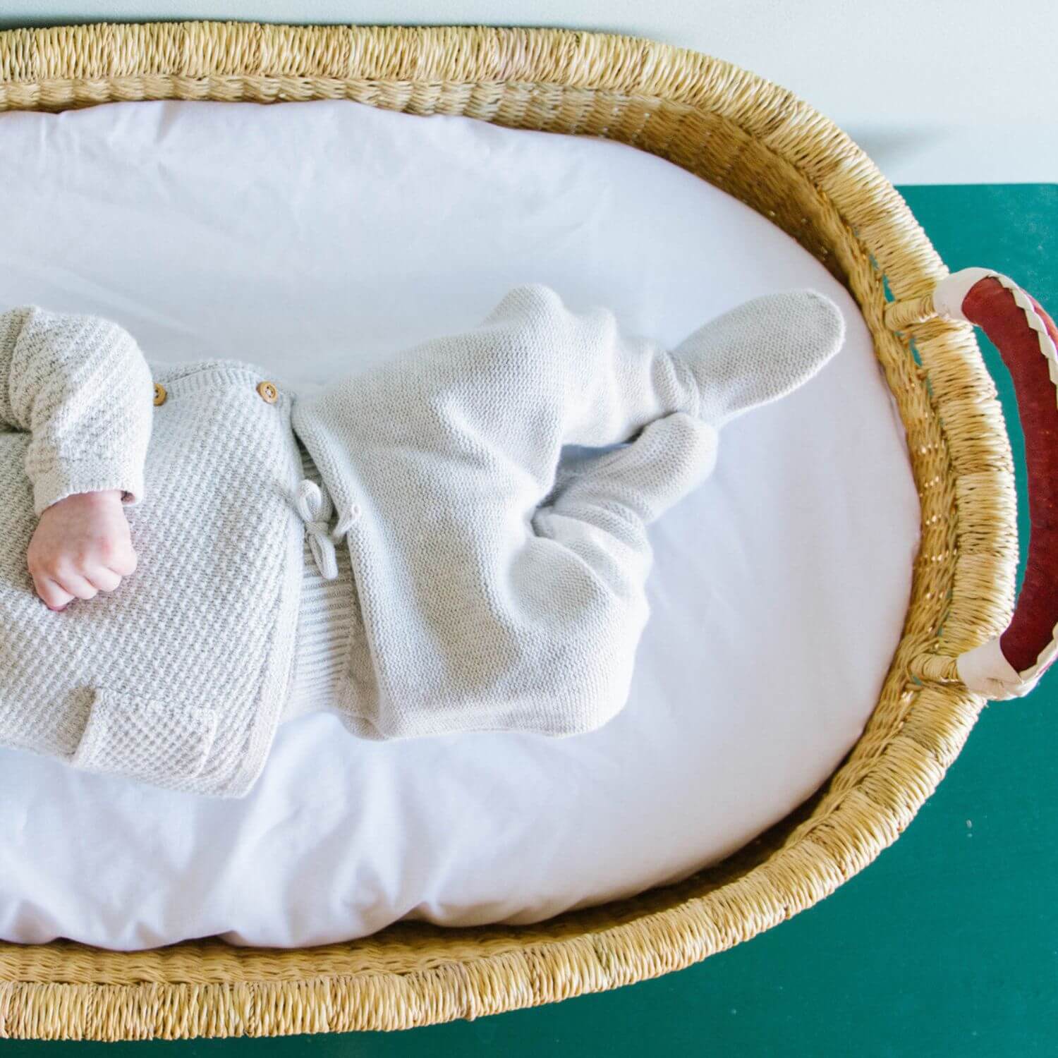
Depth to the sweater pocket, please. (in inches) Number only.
28.3
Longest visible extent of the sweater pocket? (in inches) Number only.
2.3
